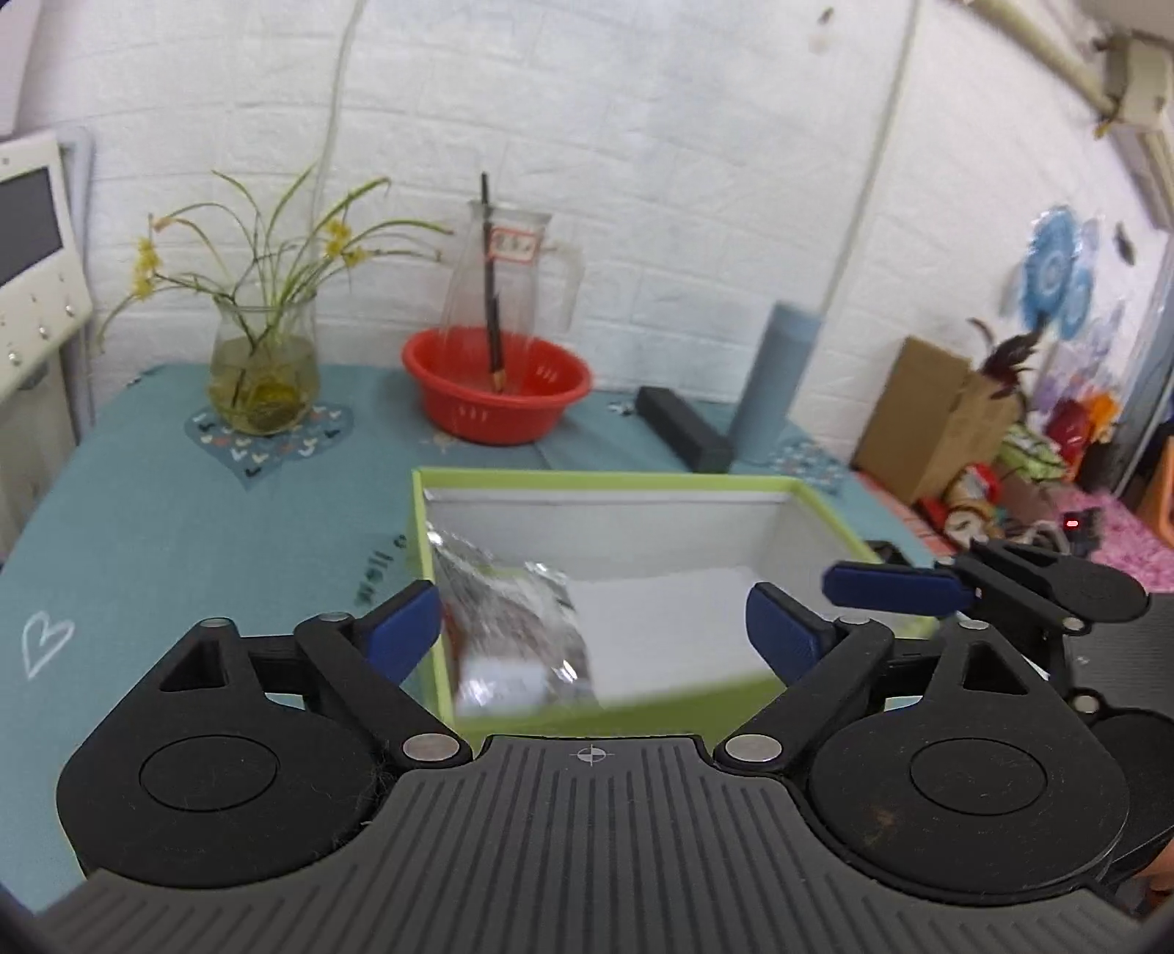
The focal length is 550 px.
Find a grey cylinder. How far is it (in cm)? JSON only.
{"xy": [789, 339], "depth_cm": 54.6}
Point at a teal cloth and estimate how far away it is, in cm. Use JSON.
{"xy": [148, 538], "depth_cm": 28.1}
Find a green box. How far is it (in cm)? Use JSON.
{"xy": [596, 508], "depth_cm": 34.2}
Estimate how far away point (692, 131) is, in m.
0.535
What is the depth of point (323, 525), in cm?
35.4
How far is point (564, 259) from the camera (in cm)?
49.6
